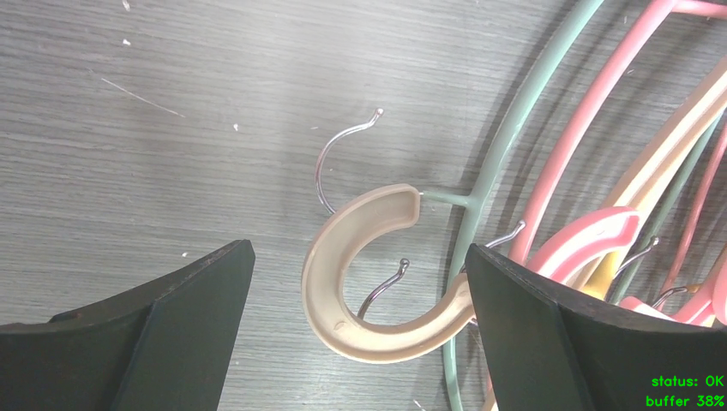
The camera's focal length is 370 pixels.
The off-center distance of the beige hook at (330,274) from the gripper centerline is 1 cm to the left.
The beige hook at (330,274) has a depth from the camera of 14 cm.
